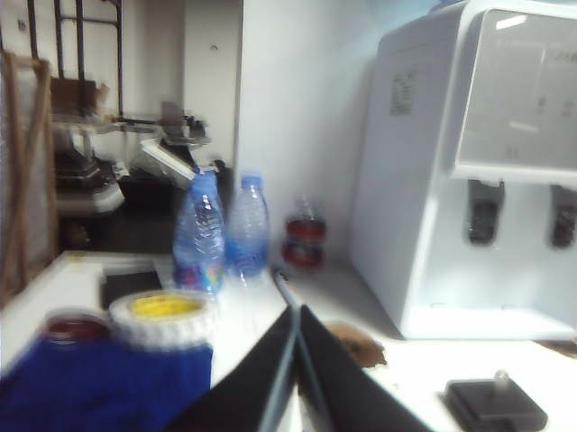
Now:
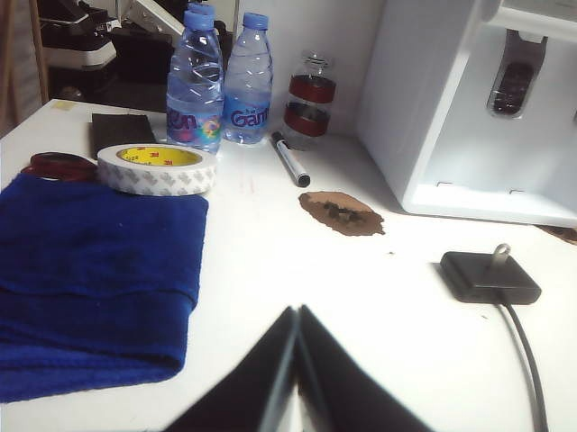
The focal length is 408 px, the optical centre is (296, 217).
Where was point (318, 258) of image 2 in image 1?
hidden
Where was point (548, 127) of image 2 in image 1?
[523, 248]
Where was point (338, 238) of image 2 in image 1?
hidden
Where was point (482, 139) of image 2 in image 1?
[465, 263]
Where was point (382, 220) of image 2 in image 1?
[383, 348]
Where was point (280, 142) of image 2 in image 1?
[279, 275]
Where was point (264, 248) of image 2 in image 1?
hidden
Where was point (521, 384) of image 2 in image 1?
out of view
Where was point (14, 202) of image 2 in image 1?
[33, 369]
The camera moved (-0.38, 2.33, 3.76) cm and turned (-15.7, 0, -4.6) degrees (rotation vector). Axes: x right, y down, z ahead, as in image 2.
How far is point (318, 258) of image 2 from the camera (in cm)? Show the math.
In image 1: hidden, so can't triangulate
Depth ≈ 38.4 cm
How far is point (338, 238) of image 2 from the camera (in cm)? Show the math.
In image 1: hidden, so can't triangulate
Depth ≈ 41.8 cm
